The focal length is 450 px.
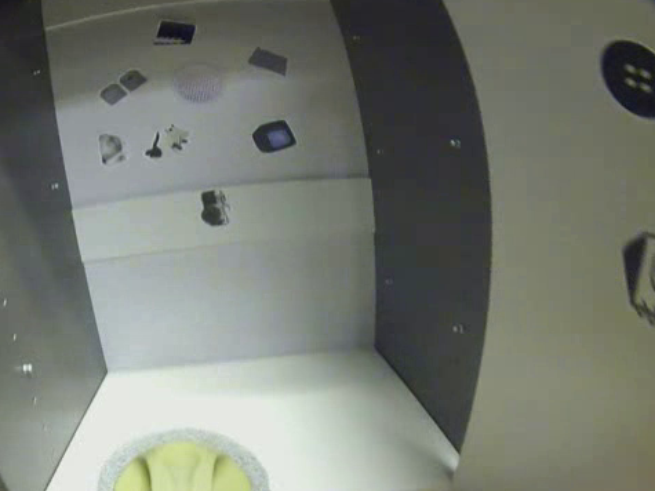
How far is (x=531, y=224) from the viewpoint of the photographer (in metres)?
0.25

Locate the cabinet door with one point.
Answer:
[614, 400]

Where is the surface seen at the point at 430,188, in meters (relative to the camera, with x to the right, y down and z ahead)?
(0.097, -0.064, 0.413)

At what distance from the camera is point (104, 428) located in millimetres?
383

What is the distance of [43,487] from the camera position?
0.26m

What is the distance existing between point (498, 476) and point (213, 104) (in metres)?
0.52

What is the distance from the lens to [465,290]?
14.43 inches

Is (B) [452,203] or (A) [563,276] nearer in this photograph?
(A) [563,276]

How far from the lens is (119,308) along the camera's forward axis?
1.691ft

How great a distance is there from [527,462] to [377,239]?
1.204 ft

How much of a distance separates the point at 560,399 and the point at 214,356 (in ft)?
1.47

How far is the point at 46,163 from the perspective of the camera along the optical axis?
420 mm

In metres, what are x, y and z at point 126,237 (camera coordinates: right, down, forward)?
(-0.237, -0.018, 0.507)

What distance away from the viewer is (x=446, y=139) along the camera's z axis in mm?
371

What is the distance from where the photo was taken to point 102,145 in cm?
49.0

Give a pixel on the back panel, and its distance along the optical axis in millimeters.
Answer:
[207, 126], 519 millimeters

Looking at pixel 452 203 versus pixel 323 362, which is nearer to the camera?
pixel 452 203

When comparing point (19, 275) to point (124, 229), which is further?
point (124, 229)

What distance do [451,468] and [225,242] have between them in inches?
14.81
